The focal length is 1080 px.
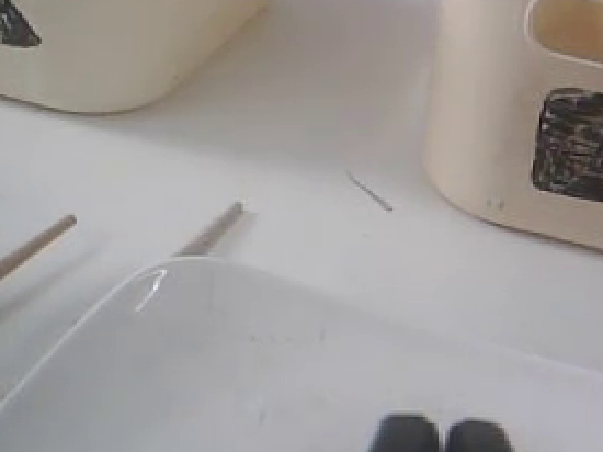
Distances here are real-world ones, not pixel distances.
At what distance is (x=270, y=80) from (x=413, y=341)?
247 mm

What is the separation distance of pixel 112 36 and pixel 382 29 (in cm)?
20.6

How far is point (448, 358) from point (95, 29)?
0.789ft

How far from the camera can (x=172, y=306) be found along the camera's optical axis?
396 millimetres

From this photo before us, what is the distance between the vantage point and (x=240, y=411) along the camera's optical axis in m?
0.37

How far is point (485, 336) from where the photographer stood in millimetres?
419

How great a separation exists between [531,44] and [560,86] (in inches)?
0.88

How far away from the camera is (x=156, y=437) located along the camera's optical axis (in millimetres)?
356

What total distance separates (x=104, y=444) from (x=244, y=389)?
0.05m

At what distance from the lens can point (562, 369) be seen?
14.93 inches

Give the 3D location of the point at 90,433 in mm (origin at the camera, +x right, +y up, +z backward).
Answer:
(-65, -65, -352)

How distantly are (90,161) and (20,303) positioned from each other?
4.28 inches

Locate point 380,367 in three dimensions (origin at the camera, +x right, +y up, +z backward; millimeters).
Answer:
(28, -50, -386)

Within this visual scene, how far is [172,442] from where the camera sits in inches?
14.00

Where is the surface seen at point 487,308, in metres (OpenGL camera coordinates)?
(0.076, -0.034, -0.436)

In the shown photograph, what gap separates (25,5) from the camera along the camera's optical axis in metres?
0.51

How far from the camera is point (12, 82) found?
538 mm

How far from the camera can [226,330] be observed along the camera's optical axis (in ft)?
1.29
